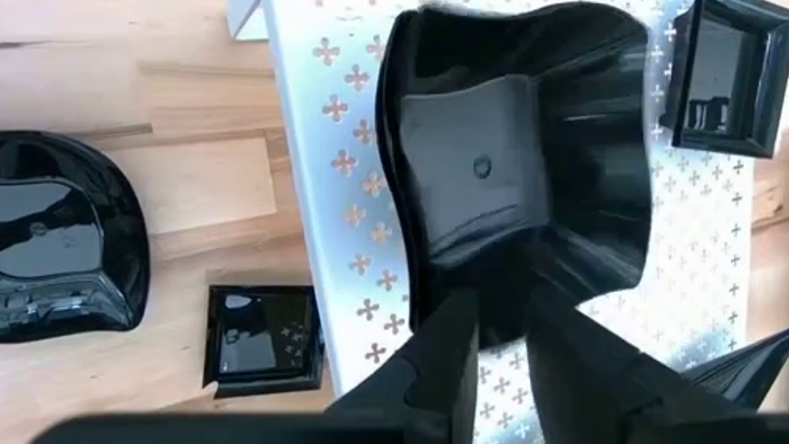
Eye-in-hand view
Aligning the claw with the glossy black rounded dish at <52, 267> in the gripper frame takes 196 mm left and 40 mm down.
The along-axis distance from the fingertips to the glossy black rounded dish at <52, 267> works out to 112 mm.
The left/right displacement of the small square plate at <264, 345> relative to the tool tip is 116 mm left.
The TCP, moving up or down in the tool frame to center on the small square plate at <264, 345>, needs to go 99 mm down.
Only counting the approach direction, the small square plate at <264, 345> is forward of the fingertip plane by 139 mm.
